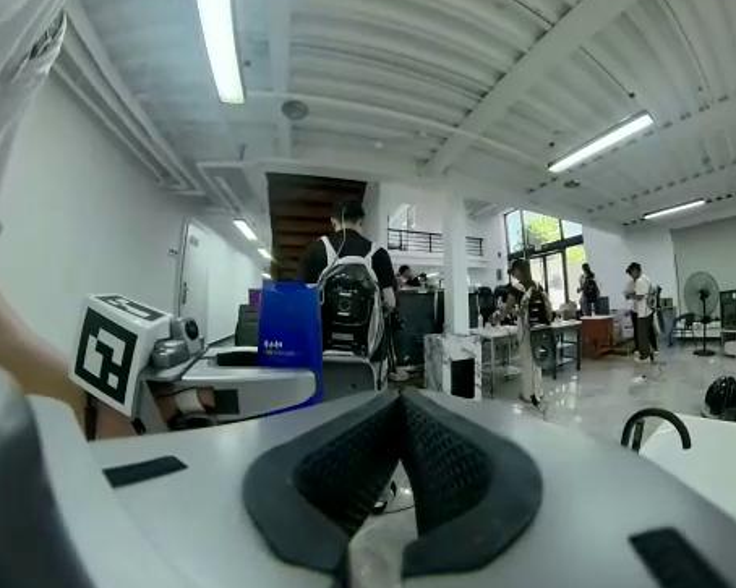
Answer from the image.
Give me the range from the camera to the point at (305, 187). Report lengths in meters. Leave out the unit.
2.964

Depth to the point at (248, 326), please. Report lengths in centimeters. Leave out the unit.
240.0

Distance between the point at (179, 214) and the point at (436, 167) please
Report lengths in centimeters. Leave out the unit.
353.4

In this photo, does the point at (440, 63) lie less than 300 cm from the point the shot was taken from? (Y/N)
Y.

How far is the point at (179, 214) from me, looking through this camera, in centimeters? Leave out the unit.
299.5

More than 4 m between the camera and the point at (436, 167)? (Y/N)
N.

